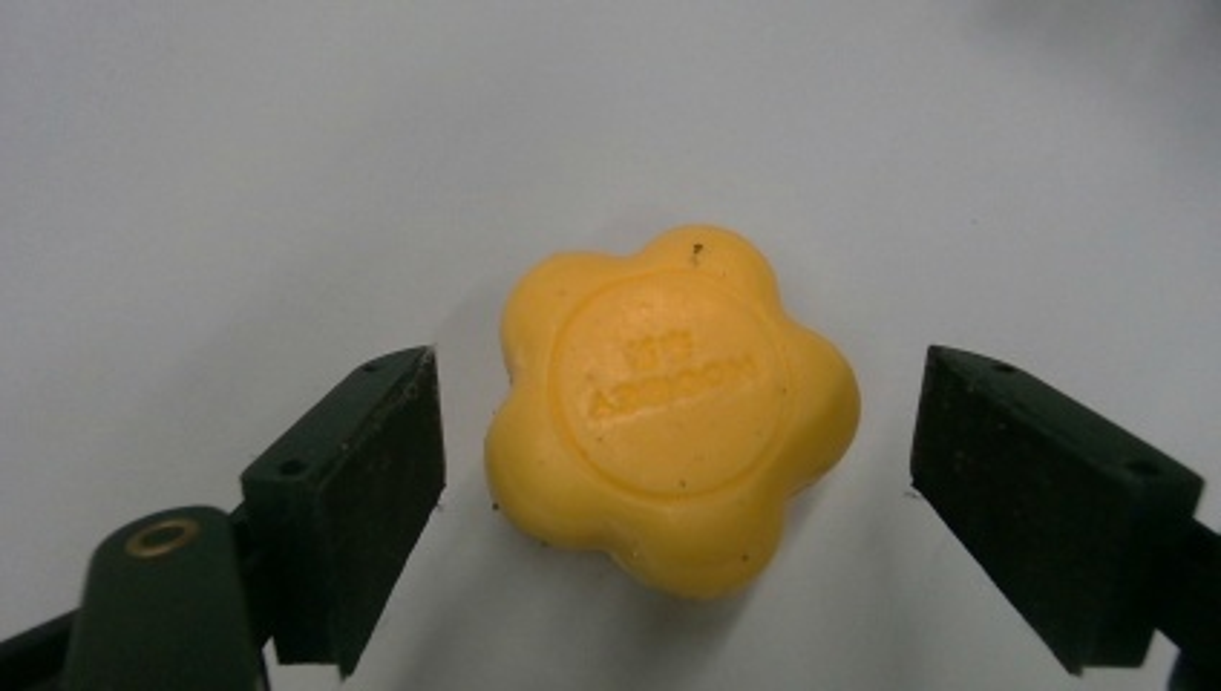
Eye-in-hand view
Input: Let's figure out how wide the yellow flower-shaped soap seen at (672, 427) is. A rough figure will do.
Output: The estimated width of the yellow flower-shaped soap seen at (672, 427) is 59 mm.
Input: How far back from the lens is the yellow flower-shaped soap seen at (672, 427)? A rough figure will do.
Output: The camera sees the yellow flower-shaped soap seen at (672, 427) at a depth of 96 mm.
